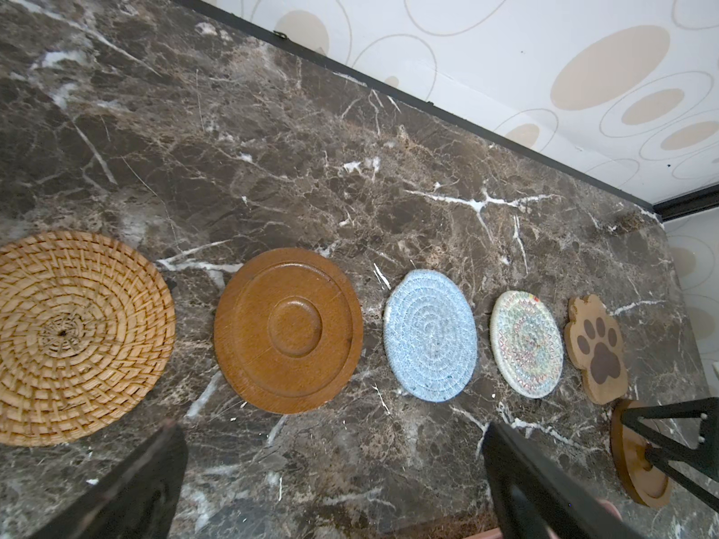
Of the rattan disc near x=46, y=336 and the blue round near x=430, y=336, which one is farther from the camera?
the blue round
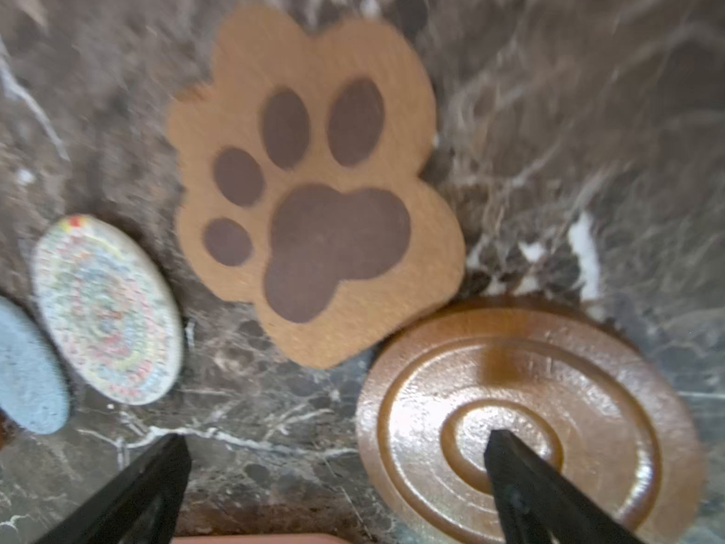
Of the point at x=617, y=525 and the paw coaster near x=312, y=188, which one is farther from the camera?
the paw coaster near x=312, y=188
